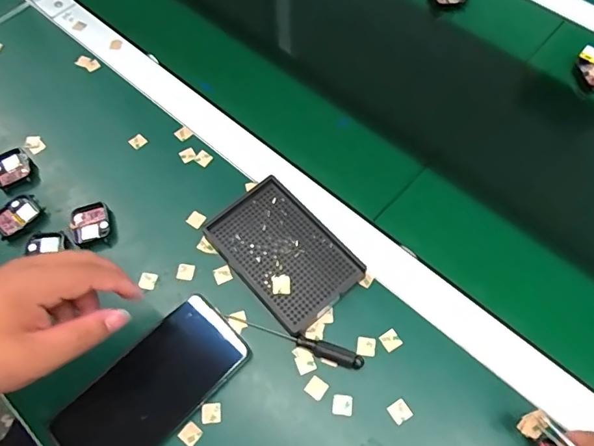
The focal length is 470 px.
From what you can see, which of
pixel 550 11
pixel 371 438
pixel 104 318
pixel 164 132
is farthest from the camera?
pixel 550 11

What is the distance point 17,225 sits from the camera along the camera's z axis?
0.477 metres

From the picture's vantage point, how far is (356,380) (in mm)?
409

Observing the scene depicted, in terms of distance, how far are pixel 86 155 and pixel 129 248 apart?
132 millimetres

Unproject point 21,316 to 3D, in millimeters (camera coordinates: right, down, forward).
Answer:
(-181, 62, 311)

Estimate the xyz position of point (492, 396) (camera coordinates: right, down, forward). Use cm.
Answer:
(16.4, 14.6, 39.6)

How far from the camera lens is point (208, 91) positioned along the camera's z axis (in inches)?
21.36

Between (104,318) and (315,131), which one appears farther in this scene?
(315,131)

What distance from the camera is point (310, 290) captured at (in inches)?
16.92

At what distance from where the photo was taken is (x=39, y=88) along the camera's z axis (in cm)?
58.3

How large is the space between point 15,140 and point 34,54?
0.445 feet

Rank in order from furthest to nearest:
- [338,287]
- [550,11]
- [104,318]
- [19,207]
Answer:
[550,11]
[19,207]
[338,287]
[104,318]

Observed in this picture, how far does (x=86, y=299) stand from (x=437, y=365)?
0.974 feet

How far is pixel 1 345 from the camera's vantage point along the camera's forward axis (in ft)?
0.989

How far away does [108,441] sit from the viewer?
389mm

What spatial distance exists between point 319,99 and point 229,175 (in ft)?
0.438

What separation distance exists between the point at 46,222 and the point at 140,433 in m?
0.232

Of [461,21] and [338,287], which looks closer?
[338,287]

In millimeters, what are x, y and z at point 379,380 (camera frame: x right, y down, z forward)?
(72, 136, 408)

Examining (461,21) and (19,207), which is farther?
(461,21)

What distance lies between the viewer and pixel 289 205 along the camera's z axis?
1.547 feet

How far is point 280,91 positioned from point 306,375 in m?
0.307

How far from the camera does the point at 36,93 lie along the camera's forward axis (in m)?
0.581
